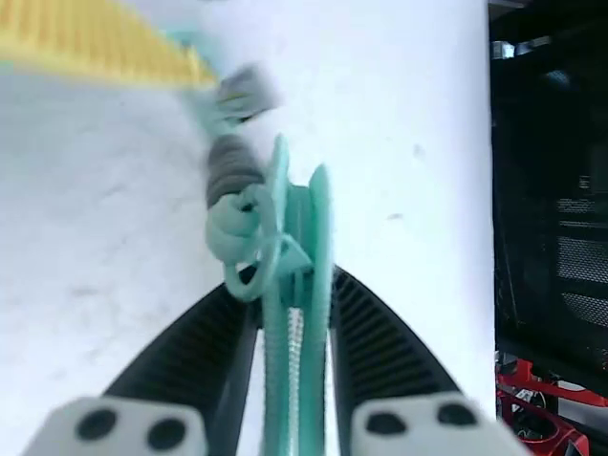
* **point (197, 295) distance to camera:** 10.5 inches
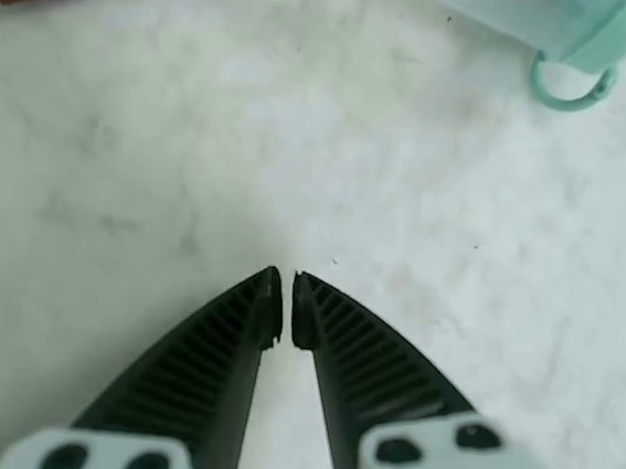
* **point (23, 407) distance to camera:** 5.7 inches
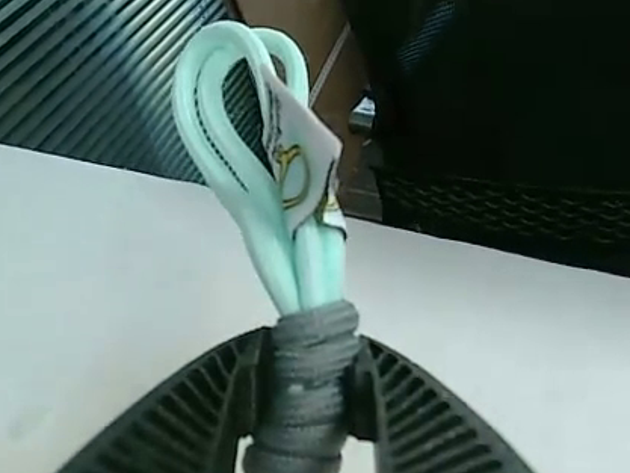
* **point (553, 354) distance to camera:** 15.4 inches
